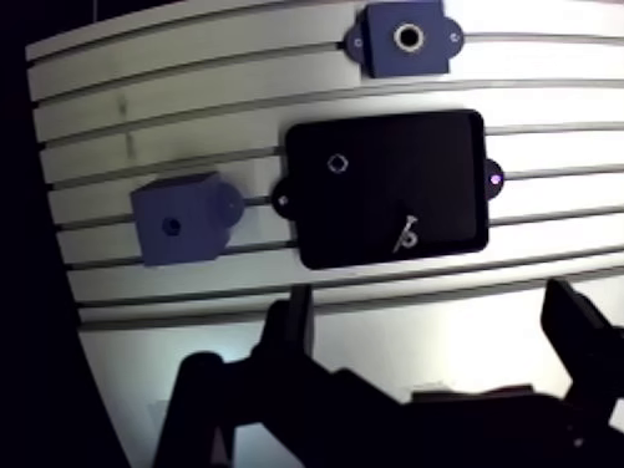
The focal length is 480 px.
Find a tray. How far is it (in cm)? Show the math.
Location: (444, 136)
Edge pixels: (270, 200), (488, 178)
Span in the image = sqrt((488 - 270)^2 + (200 - 178)^2) = 219 px
Real span ≈ 22.5 cm
Depth = focal length * real span / span in the image = 480 * 22.5 / 219 = 49.3 cm
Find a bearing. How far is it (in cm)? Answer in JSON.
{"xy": [339, 163], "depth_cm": 47.4}
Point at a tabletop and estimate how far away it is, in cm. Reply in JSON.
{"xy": [592, 111], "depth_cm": 47.2}
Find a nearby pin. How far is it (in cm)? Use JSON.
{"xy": [406, 233], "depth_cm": 49.5}
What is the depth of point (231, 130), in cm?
47.4
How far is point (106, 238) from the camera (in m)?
0.502
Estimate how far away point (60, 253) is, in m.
0.511
